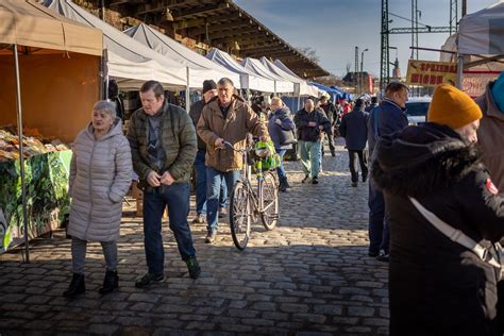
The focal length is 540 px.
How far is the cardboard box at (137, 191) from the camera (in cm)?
815.6
